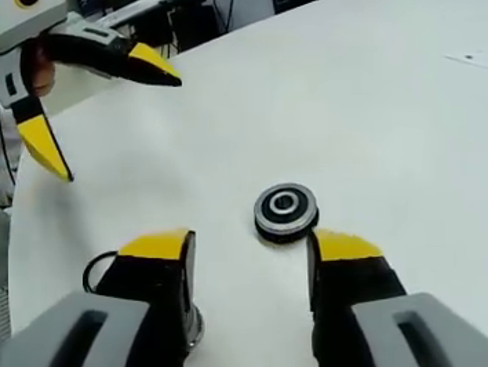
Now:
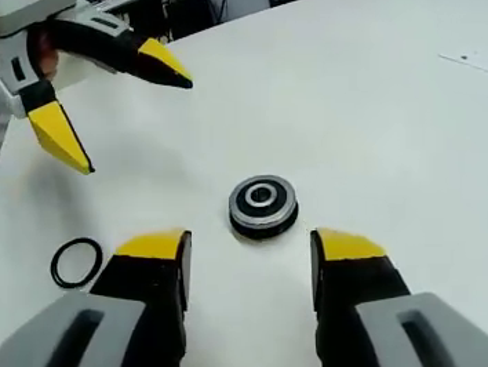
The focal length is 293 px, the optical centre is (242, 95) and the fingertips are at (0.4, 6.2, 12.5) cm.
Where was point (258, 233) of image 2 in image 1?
[281, 239]
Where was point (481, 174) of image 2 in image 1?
[486, 172]
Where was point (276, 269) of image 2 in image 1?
[296, 274]
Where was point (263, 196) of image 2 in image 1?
[286, 203]
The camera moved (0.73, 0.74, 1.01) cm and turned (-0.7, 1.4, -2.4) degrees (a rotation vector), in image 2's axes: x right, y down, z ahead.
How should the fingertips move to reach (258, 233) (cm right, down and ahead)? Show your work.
In image 1: (281, 239)
Lens distortion: too large to triangulate
Depth by eye ≈ 15.8 cm
Right of the camera ≈ 0.9 cm
Down from the camera ≈ 8.1 cm
From the fingertips = (right, down, depth) - fingertips = (0.9, 8.1, 15.8) - (0.4, 6.2, 12.5) = (0.5, 1.9, 3.3) cm
Would closing now pinch that exact spot? no
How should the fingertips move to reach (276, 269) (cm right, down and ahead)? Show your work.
In image 1: (296, 274)
Lens distortion: too large to triangulate
Depth by eye ≈ 14.1 cm
Right of the camera ≈ 1.9 cm
Down from the camera ≈ 9.7 cm
From the fingertips = (right, down, depth) - fingertips = (1.9, 9.7, 14.1) - (0.4, 6.2, 12.5) = (1.5, 3.5, 1.6) cm
Would closing now pinch that exact spot? no
